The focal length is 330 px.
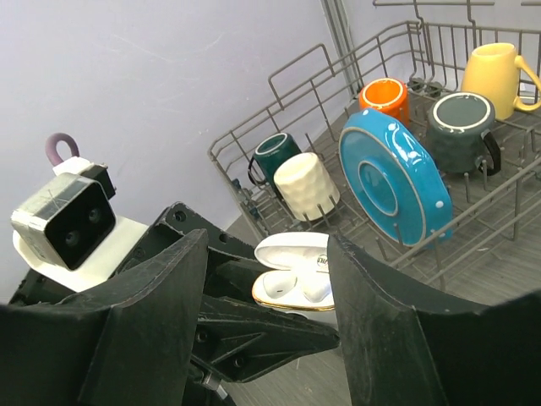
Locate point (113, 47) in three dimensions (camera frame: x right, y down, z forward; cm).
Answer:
(-26.0, -25.4, 53.8)

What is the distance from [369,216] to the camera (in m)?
0.49

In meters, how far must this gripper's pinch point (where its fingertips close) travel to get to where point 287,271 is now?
0.04

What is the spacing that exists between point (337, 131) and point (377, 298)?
72.7 centimetres

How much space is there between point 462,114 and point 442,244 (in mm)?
184

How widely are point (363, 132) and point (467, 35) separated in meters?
0.36

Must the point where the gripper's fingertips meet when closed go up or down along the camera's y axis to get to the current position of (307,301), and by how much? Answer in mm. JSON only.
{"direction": "down", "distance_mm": 31}

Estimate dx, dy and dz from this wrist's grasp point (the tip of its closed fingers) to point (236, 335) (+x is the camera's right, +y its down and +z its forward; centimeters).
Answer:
(-1.7, 5.6, 3.6)

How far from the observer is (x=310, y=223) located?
1.857ft

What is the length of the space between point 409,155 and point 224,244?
22.1cm

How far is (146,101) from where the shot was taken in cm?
59.5

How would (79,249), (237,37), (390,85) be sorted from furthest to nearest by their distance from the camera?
(237,37), (390,85), (79,249)

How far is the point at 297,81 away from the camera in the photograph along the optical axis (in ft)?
2.57

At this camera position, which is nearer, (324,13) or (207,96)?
(207,96)

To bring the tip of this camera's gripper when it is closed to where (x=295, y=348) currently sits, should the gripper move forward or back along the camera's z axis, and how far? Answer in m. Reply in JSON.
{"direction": "forward", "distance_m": 0.032}

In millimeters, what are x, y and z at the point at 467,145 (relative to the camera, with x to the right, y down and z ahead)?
(270, -79, 453)

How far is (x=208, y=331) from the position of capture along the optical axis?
186mm

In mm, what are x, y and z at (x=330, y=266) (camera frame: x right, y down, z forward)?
(25, 28, 142)

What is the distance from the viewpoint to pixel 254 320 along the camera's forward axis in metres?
0.17

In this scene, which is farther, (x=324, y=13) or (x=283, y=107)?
(x=324, y=13)

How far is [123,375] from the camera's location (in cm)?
6.9

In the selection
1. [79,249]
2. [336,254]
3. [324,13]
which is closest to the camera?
[336,254]

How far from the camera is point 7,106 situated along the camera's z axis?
480 millimetres

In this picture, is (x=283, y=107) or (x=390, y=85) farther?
(x=283, y=107)

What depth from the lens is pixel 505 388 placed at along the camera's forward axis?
0.04m

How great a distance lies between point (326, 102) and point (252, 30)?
250mm

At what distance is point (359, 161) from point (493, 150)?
7.24 inches
